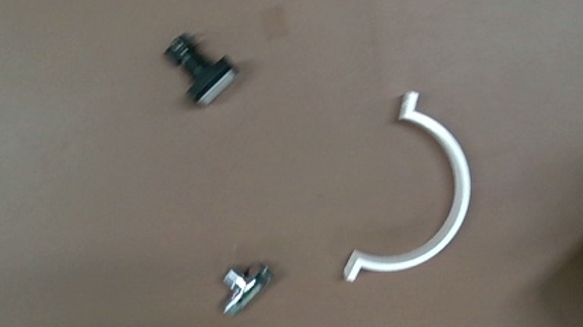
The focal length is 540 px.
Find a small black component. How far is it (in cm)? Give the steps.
Position in the image: (210, 76)
Edges: (172, 41), (222, 91)
Apparent size = √((222 − 172)² + (91 − 41)²) = 71 px
Actual size ≈ 6.6 cm
Depth = focal length × actual size / apparent size = 540 × 6.6 / 71 = 50.2 cm
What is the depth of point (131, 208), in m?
0.533
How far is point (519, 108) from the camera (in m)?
0.549
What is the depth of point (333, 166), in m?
0.543
